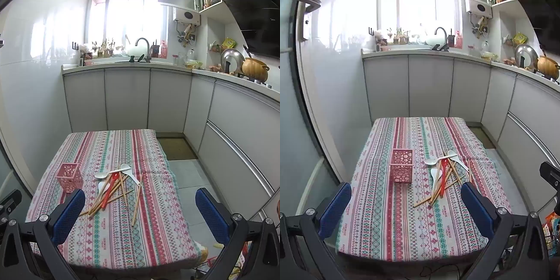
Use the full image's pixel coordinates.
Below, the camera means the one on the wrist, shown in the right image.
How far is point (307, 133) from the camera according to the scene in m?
0.290

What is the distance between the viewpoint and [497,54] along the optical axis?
1.176m

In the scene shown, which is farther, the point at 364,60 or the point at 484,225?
the point at 364,60

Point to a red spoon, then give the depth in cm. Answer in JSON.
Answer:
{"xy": [443, 176], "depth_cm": 47.9}

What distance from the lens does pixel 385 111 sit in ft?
4.196

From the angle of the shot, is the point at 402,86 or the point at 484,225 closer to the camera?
the point at 484,225

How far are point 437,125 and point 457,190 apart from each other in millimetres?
462

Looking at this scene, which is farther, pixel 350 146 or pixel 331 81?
pixel 350 146

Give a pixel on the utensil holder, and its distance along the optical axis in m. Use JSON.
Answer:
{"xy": [401, 169], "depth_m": 0.414}

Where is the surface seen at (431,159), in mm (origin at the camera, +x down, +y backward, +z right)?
(82, -554, 47)

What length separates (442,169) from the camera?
1.714ft

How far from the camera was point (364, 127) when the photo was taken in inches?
44.68

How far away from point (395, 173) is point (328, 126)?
0.452m

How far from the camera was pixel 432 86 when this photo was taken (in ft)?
3.827

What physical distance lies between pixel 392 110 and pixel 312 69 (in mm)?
1029

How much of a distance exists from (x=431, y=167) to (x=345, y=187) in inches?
18.12

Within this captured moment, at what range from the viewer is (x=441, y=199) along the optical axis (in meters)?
0.416

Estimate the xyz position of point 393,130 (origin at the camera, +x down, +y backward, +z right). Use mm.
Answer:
(-54, -748, -152)

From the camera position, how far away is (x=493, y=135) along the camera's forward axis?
1169 millimetres

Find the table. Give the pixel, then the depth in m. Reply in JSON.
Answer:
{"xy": [389, 237], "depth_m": 0.294}
